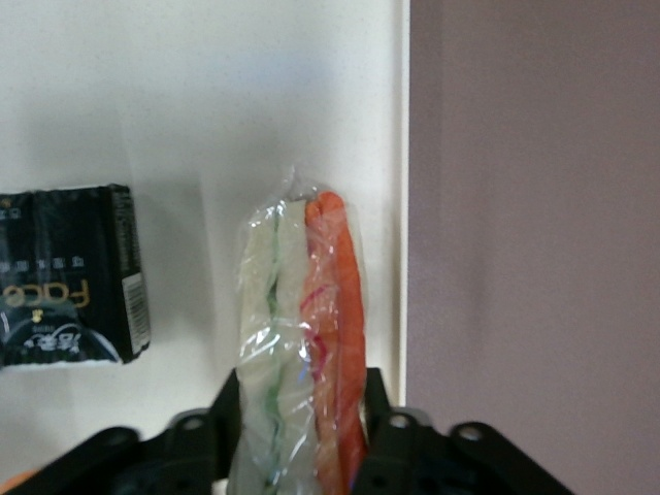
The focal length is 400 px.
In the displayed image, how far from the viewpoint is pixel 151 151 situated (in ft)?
0.584

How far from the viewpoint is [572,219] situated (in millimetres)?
200

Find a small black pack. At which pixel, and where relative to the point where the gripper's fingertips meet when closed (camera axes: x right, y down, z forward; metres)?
(62, 273), offset (-0.094, -0.043, -0.004)

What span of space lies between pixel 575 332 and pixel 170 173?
217mm

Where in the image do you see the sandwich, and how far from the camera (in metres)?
(299, 309), 0.145 metres

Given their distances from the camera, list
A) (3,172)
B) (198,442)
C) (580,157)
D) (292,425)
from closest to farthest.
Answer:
1. (198,442)
2. (292,425)
3. (3,172)
4. (580,157)

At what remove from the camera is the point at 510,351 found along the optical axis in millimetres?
205

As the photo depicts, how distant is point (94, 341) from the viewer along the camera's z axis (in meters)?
0.155

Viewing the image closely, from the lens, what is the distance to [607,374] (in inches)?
8.29

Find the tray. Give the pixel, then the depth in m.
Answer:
(206, 103), 0.178 m

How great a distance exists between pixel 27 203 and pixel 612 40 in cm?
26.8

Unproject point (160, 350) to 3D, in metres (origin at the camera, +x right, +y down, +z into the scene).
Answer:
(-0.083, 0.049, 0.188)

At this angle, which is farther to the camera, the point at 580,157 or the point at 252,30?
the point at 580,157

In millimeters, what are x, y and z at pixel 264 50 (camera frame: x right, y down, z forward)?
(-31, -89, 177)

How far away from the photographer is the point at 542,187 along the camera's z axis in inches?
7.74

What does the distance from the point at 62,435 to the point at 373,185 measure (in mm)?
191

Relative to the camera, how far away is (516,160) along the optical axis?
0.194 m

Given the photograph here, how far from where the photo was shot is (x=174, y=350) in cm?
18.9

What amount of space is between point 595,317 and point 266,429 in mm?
178
